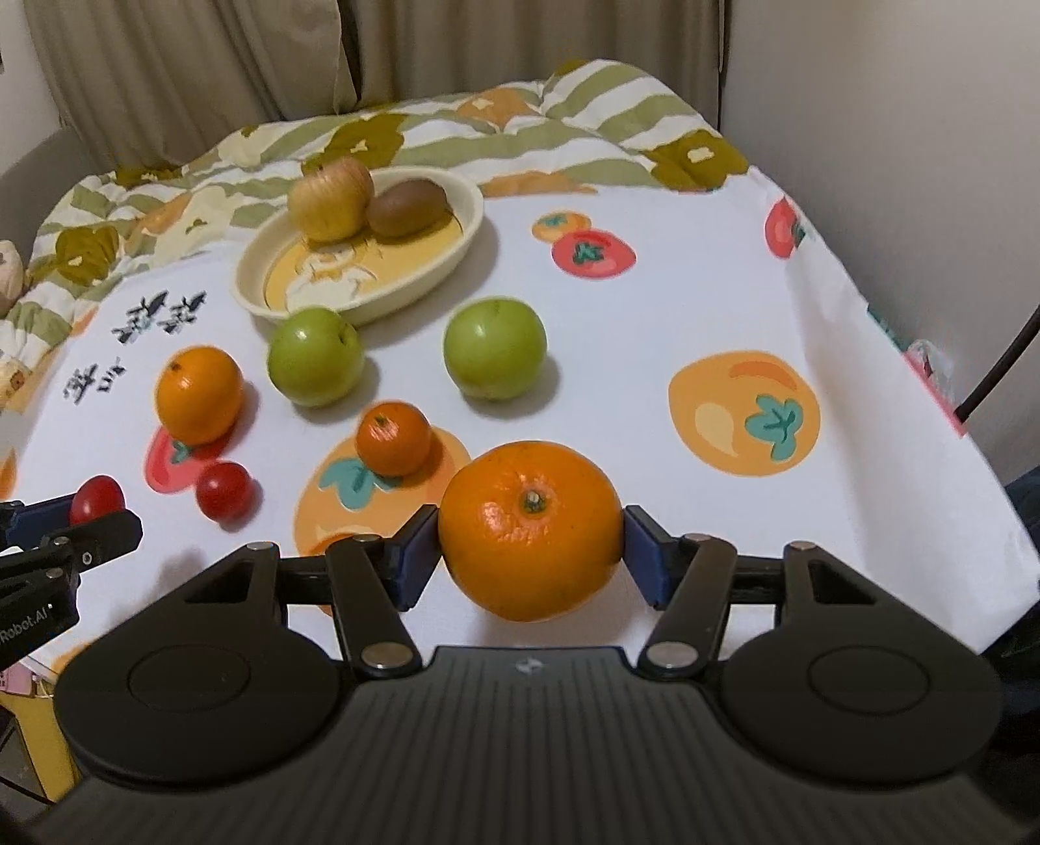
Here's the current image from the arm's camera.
Question: Considering only the green fruit near (496, 338) and the large orange near (528, 523), is the large orange near (528, 523) in the foreground or the background?
Answer: The foreground

Question: Calling sorted(objects, key=lambda o: o.y) on pixel coordinates with y pointing down, which is last, the green fruit near (496, 338) or the large orange near (528, 523)?
Answer: The large orange

Question: Does `assert z(the large orange near (528, 523)) <= z(the green fruit near (496, 338))` pass, with z the distance along the camera's optical axis?
Answer: Yes

Question: Cropping away the upper part of the picture bit by bit, which of the large orange near (528, 523) or the green fruit near (496, 338) is the last to remain?
Answer: The large orange

